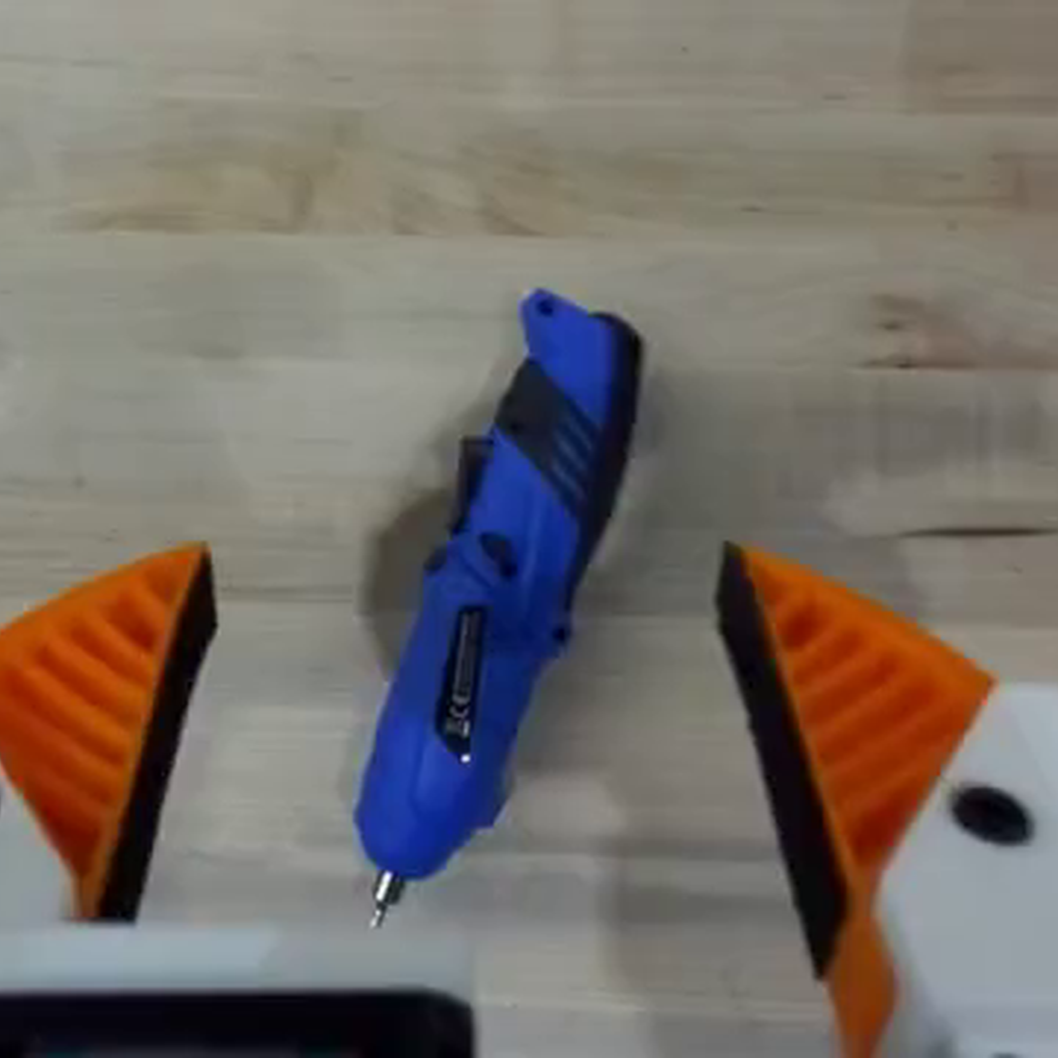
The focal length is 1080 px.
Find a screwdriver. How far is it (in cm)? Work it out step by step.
Pixel: (492, 601)
Edges: (425, 593), (566, 642)
Span in the image = √((566 - 425)² + (642 - 593)²) = 149 px
Physical span ≈ 5.2 cm
Depth = focal length · physical span / span in the image = 1080 · 5.2 / 149 = 37.7 cm
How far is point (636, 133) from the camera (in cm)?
39.0
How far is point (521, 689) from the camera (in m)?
0.363
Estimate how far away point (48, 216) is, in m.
0.400
